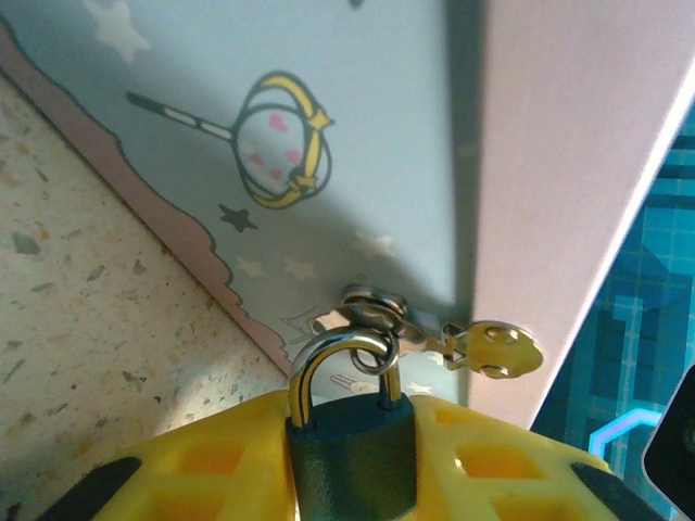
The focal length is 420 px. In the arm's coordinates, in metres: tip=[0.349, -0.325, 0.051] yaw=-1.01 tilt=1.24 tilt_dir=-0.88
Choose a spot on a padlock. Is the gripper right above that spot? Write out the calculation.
Padlock: at (353, 458)
Spot straight below the gripper: (207, 378)
Gap right in the picture ≈ -0.016 m (measured in the arm's xy plane; from this camera angle, the point appears right of the landing spot)
Gap up in the picture ≈ 0.004 m
Picture right, in the arm's axes = (cos(yaw), sin(yaw)) = (cos(-1.01), sin(-1.01)) = (0.532, -0.847)
Picture up, in the arm's axes = (-sin(yaw), cos(yaw)) = (0.847, 0.532)
Move = gap right · picture right + gap up · picture up = -0.016 · (0.532, -0.847) + 0.004 · (0.847, 0.532) = (-0.005, 0.016) m
New position = tip + move = (0.349, -0.325) + (-0.005, 0.016) = (0.344, -0.309) m
Length of the move = √((-0.005)² + 0.016²) = 0.017 m
Lined up (within 0.02 m)? 0.017 < 0.02, so yes
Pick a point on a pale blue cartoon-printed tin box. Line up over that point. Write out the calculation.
Pale blue cartoon-printed tin box: at (286, 140)
Spot straight below the gripper: (207, 378)
Gap right in the picture ≈ -0.022 m (measured in the arm's xy plane; from this camera angle, the point appears right of the landing spot)
Gap up in the picture ≈ 0.060 m
Picture right, in the arm's axes = (cos(yaw), sin(yaw)) = (cos(-1.01), sin(-1.01)) = (0.532, -0.847)
Picture up, in the arm's axes = (-sin(yaw), cos(yaw)) = (0.847, 0.532)
Move = gap right · picture right + gap up · picture up = -0.022 · (0.532, -0.847) + 0.060 · (0.847, 0.532) = (0.039, 0.051) m
New position = tip + move = (0.349, -0.325) + (0.039, 0.051) = (0.388, -0.274) m
Length of the move = √(0.039² + 0.051²) = 0.064 m
Already lined up (within 0.02 m)? 0.064 ≥ 0.02, so no
